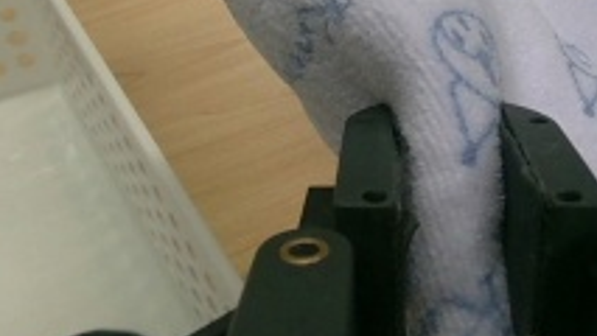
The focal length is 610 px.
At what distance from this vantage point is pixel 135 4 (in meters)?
0.44

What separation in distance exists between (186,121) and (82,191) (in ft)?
0.23

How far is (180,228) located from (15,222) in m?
0.12

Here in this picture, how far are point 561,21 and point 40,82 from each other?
31.8 cm

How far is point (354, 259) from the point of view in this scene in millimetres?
71

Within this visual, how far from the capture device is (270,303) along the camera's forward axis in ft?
0.21

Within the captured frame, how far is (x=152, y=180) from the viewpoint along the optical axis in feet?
0.81

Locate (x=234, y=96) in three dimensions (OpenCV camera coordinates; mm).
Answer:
(-38, -44, 379)

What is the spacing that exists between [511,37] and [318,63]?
0.04 m

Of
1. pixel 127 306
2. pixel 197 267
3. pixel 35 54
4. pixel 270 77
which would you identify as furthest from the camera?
pixel 270 77

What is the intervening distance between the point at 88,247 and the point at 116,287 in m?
0.03

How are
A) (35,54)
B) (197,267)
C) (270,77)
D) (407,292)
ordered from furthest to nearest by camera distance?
(270,77), (35,54), (197,267), (407,292)

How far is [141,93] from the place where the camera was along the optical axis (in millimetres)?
379

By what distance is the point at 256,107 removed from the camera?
373 mm

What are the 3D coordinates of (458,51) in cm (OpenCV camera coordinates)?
(2.5, -1.8, 9.1)

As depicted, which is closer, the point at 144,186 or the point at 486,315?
the point at 486,315

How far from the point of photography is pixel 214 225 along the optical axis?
1.046 ft

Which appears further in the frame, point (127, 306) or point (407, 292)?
point (127, 306)

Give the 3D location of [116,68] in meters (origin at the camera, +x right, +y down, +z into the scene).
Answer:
(-0.111, -0.063, 0.393)

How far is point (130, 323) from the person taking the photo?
11.17 inches

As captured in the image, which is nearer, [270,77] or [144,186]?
[144,186]

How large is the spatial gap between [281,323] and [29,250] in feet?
0.91

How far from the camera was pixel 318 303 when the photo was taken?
63mm
